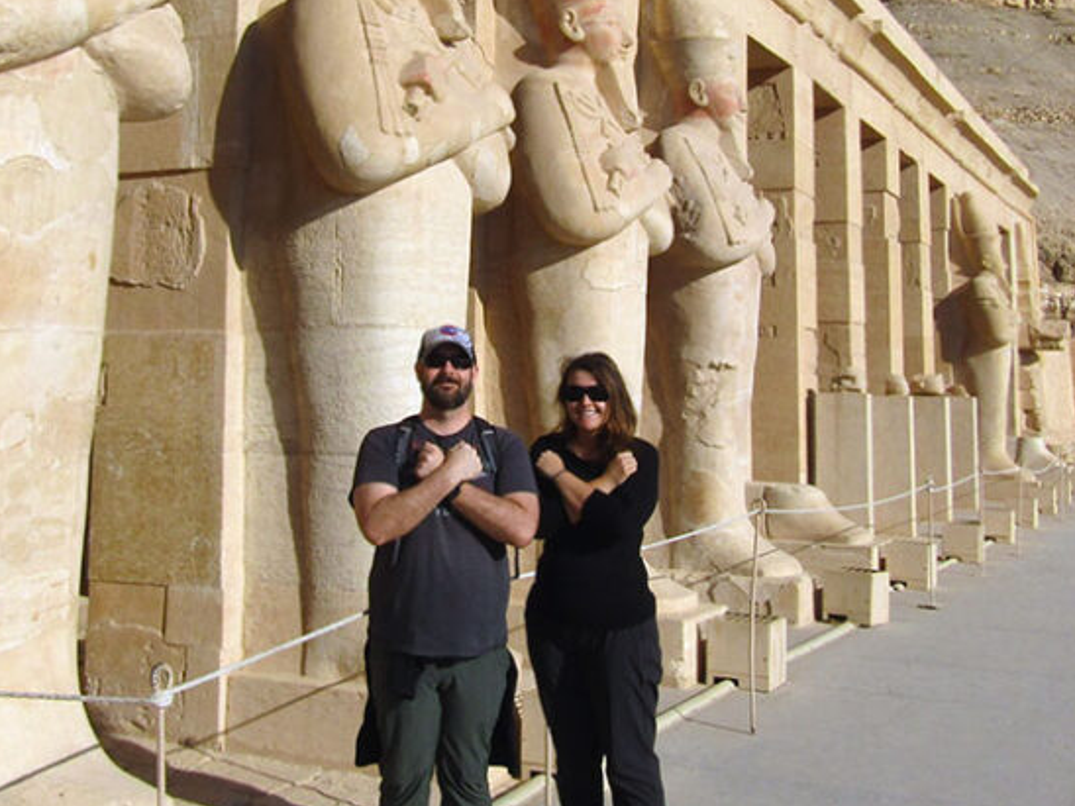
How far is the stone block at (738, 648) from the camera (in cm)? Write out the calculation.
Opposite edges: (704, 650), (788, 650)
Physical size ≈ 31.0 cm
Size in pixels = 788 − 704 = 84 px
Focal length ≈ 1480 px
Depth = focal length × physical size ÷ size in pixels = 1480 × 31.0 ÷ 84 = 546.2 cm
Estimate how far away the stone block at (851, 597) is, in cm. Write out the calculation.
Opposite edges: (820, 596), (891, 596)
Physical size ≈ 33.3 cm
Size in pixels = 891 − 820 = 71 px
Depth = focal length × physical size ÷ size in pixels = 1480 × 33.3 ÷ 71 = 694.1 cm
